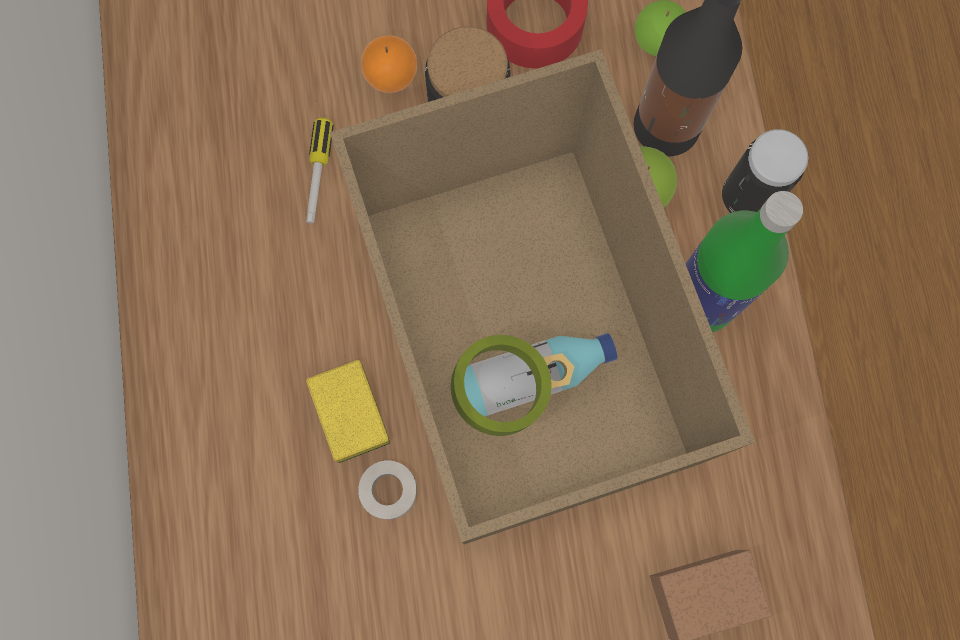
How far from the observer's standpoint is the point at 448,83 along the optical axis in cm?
101.0

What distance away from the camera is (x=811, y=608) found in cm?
104.3

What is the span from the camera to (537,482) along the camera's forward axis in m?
1.07

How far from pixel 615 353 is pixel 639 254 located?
0.376 feet

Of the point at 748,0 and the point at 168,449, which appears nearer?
the point at 168,449

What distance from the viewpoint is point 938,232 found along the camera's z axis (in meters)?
1.97

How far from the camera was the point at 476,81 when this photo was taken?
1.01m

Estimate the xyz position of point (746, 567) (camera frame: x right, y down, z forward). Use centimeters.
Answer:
(25.9, 24.0, 99.2)

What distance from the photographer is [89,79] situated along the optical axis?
3.664ft

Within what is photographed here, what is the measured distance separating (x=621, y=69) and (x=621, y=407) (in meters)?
0.39

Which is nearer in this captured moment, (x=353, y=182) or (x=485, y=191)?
(x=353, y=182)

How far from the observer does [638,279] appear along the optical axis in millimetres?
1038

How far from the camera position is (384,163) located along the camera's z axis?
1.00 meters

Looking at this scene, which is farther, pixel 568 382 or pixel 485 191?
pixel 485 191

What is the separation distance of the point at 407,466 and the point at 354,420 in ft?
0.25

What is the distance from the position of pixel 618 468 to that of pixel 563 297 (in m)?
0.19

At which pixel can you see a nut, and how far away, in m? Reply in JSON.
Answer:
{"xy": [566, 367], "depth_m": 1.022}

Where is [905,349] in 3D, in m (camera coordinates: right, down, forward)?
(0.799, 0.055, 1.922)
